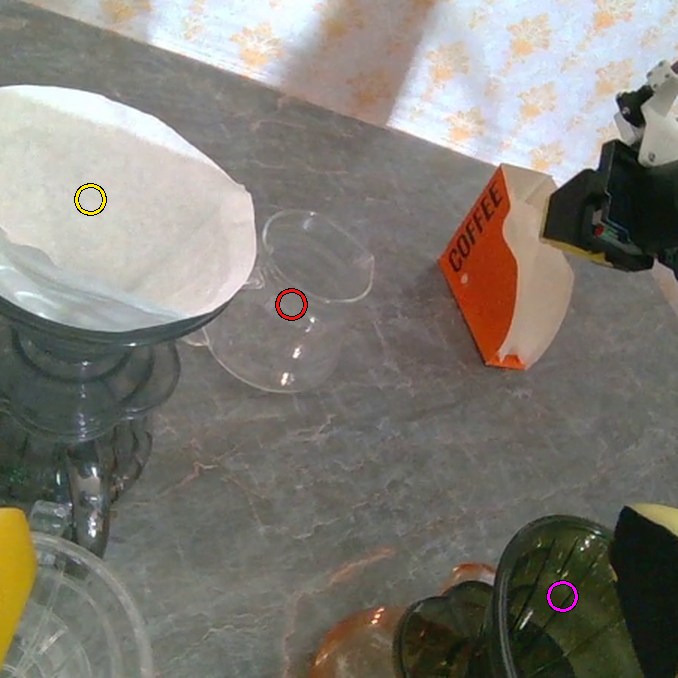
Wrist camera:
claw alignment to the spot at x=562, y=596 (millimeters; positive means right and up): +102, -139
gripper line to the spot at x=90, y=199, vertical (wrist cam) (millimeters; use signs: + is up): +16
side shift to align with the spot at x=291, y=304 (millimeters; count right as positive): -24
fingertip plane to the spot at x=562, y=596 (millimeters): 102
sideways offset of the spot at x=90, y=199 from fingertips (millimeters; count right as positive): -89
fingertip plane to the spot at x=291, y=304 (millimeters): 357
